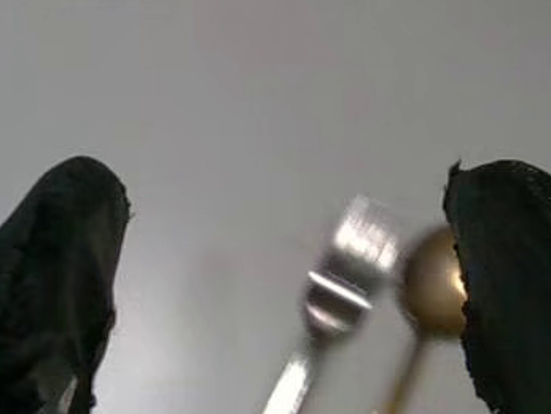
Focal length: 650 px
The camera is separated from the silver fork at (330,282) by 24 centimeters.
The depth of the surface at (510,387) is 8 centimeters.
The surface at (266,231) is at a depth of 25 centimeters.
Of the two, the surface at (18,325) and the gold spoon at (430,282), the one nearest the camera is the surface at (18,325).
